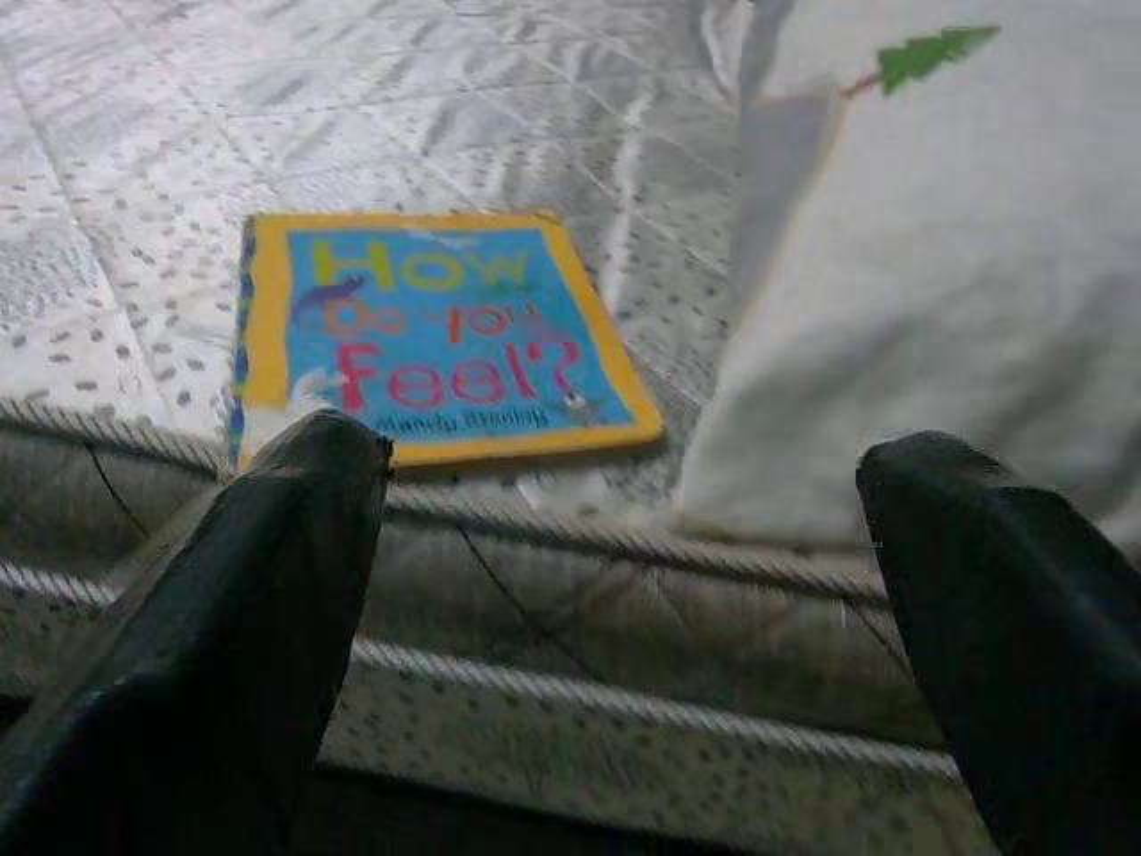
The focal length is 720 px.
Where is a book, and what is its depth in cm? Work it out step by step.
Position in the image: (439, 336)
Endpoints: (238, 342), (621, 342)
Apparent span = 621 - 238 = 383 px
True span ~ 17.5 cm
Depth = focal length * true span / apparent span = 720 * 17.5 / 383 = 32.9 cm
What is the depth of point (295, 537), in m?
0.07
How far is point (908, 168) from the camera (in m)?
0.27
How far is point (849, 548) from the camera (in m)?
0.27
